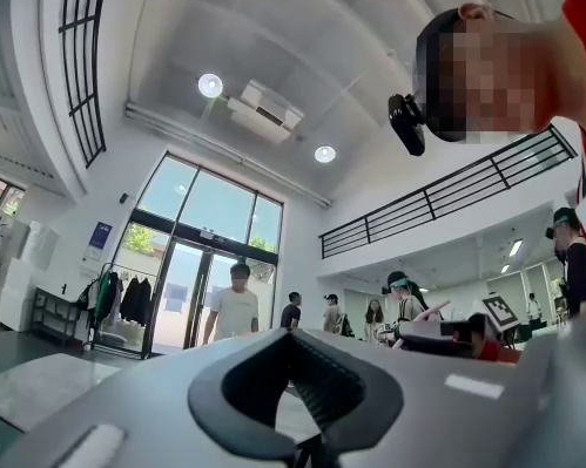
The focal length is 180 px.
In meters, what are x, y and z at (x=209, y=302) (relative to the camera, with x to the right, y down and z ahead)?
(-1.720, 1.396, 3.298)

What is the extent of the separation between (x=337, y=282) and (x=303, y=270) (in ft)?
4.593

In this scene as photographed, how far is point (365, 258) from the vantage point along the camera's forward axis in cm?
395.2

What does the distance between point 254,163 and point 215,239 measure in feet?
7.101

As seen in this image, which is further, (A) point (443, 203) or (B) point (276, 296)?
(B) point (276, 296)

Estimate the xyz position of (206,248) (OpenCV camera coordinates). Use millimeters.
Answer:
(-1881, 294, 3600)

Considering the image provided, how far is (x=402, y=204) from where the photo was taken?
3.689 metres

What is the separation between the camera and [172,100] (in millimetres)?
3462

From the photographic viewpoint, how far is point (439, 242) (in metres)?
2.740

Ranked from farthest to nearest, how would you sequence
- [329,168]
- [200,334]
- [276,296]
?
[329,168] > [276,296] > [200,334]

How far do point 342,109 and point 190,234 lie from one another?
15.853 ft

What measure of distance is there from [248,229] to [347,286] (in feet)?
11.937

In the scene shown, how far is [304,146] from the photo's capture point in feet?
16.463

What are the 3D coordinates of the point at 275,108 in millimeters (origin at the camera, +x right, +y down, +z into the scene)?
(-361, -2658, 3320)

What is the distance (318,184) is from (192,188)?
402.3 cm

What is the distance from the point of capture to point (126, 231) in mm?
2666

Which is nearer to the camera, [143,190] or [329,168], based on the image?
[143,190]

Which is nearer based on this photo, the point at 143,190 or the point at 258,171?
the point at 143,190

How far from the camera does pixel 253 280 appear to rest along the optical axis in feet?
13.326

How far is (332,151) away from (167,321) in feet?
17.042

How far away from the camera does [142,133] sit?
307.0 cm

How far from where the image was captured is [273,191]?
16.340ft

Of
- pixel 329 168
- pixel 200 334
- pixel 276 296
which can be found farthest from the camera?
pixel 329 168
